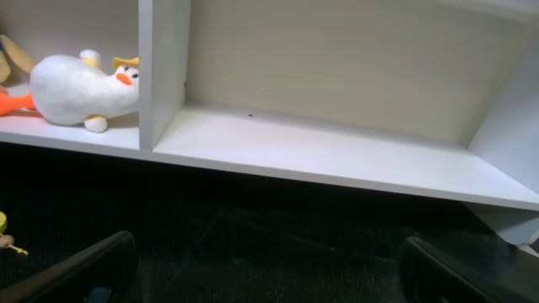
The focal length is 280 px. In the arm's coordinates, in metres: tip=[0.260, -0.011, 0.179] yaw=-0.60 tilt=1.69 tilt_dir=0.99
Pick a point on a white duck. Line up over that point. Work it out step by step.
White duck: pixel (80, 88)
Going straight down, the gripper lands: below the image
Offset right in the image ≈ -0.202 m
Offset up in the image ≈ 0.188 m
Image right, in the arm's axes = (cos(yaw), sin(yaw)) = (cos(-0.60), sin(-0.60)) = (0.825, -0.565)
Image up, in the arm's axes = (-sin(yaw), cos(yaw)) = (0.565, 0.825)
Move = offset right * image right + offset up * image up = -0.202 * (0.825, -0.565) + 0.188 * (0.565, 0.825) = (-0.060, 0.269) m
Target = tip + move = (0.260, -0.011) + (-0.060, 0.269) = (0.200, 0.258) m
Length of the move = sqrt((-0.060)^2 + 0.269^2) = 0.276 m
Lined up before moving (within 0.02 m)? 0.276 >= 0.02, so no
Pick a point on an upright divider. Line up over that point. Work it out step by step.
Upright divider: pixel (162, 71)
Going straight down, the gripper lands: below the image
Offset right in the image ≈ -0.132 m
Offset up in the image ≈ 0.223 m
Image right, in the arm's axes = (cos(yaw), sin(yaw)) = (cos(-0.60), sin(-0.60)) = (0.825, -0.565)
Image up, in the arm's axes = (-sin(yaw), cos(yaw)) = (0.565, 0.825)
Move = offset right * image right + offset up * image up = -0.132 * (0.825, -0.565) + 0.223 * (0.565, 0.825) = (0.017, 0.259) m
Target = tip + move = (0.260, -0.011) + (0.017, 0.259) = (0.277, 0.248) m
Length of the move = sqrt(0.017^2 + 0.259^2) = 0.260 m
Lined up before moving (within 0.02 m)? 0.260 >= 0.02, so no
